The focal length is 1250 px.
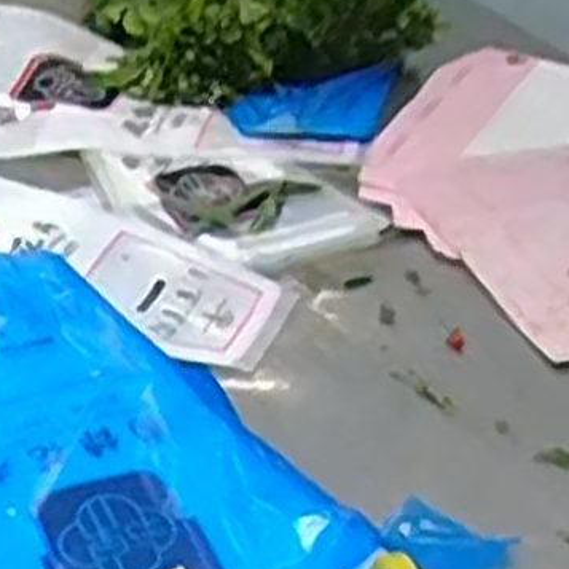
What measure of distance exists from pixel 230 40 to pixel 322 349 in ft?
1.699

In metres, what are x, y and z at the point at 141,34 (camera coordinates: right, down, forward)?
(-0.174, -0.303, 1.532)

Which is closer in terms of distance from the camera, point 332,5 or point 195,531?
point 195,531

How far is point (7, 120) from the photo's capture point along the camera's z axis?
4.877ft

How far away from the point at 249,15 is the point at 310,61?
0.092 m

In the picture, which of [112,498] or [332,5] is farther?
[332,5]

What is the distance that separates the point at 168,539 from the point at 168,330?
285 millimetres

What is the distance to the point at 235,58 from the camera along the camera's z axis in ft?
5.034

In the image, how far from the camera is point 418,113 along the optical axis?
59.52 inches

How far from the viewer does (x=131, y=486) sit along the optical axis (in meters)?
0.965

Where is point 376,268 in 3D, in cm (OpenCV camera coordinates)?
(9.3, -1.5, 129.8)

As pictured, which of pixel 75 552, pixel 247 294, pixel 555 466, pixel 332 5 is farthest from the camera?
pixel 332 5

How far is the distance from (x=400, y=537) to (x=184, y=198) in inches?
21.94

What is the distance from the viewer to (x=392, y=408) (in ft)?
3.629

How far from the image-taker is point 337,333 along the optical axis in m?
1.179

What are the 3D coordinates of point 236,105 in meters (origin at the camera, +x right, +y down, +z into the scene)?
(-0.059, -0.214, 1.528)

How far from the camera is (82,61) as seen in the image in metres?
1.629

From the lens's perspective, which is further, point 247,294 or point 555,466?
point 247,294

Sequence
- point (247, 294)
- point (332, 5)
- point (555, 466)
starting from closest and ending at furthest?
point (555, 466)
point (247, 294)
point (332, 5)

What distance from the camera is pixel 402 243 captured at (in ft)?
4.376

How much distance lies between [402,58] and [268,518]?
2.865ft

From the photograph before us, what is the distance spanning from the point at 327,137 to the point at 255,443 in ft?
1.984

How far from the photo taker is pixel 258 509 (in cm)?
94.8
